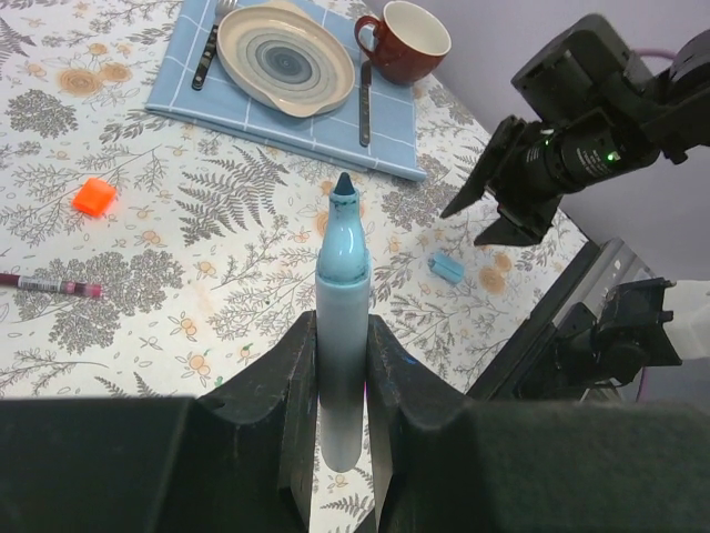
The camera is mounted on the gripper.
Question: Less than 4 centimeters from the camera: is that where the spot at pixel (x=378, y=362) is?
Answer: No

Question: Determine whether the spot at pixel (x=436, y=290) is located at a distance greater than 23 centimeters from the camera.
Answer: Yes

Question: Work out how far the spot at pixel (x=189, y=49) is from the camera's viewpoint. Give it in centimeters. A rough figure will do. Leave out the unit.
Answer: 53

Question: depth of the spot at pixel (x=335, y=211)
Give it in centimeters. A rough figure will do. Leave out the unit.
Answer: 11

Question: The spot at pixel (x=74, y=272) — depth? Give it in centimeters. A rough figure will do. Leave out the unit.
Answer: 37

